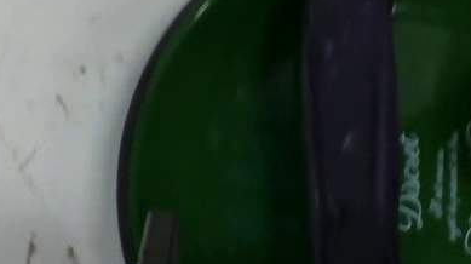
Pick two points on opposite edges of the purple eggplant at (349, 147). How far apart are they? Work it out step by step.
True span ≈ 3.2 cm
Edge pixels: (308, 150), (397, 145)
Span in pixels = √((397 - 308)² + (150 - 145)²) = 89 px
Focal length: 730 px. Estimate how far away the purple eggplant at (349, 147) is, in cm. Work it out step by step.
Depth = focal length · true span / span in pixels = 730 · 3.2 / 89 = 26.2 cm
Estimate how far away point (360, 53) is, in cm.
26.5
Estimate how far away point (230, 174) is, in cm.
28.6
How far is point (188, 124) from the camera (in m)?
0.278
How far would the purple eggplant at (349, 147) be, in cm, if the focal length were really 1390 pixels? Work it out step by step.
Depth = focal length · true span / span in pixels = 1390 · 3.2 / 89 = 50.0 cm
